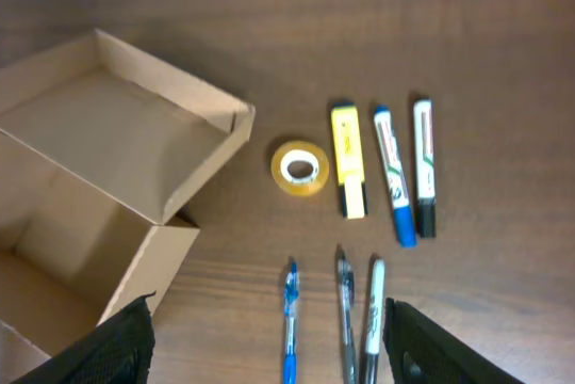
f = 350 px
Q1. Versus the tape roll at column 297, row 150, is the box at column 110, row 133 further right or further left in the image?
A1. left

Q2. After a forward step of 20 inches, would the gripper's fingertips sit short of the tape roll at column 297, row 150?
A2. no

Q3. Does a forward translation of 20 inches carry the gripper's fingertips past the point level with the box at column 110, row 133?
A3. yes

